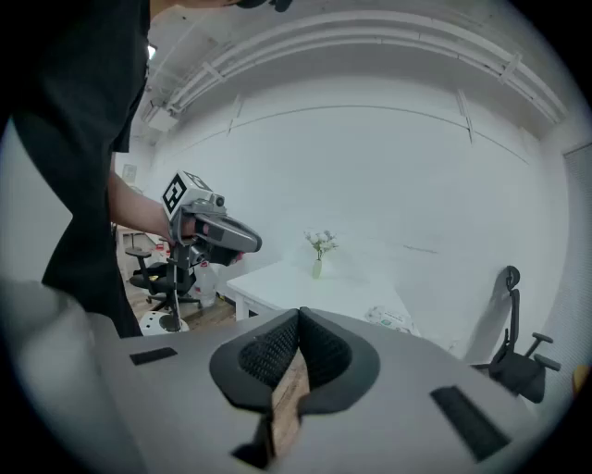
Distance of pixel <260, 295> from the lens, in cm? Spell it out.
sixty-seven centimetres

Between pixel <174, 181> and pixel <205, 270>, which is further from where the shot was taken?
pixel <205, 270>

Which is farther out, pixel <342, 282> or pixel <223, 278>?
pixel <223, 278>

